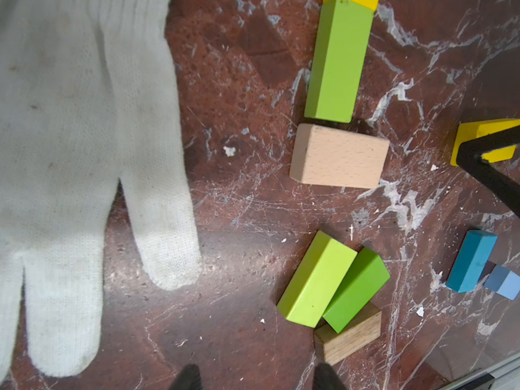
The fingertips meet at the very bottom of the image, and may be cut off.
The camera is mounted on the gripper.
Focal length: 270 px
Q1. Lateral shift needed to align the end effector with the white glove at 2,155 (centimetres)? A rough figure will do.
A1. Estimate: 9 cm left.

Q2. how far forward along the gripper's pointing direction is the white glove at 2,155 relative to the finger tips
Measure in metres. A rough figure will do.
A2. 0.04 m along the approach axis.

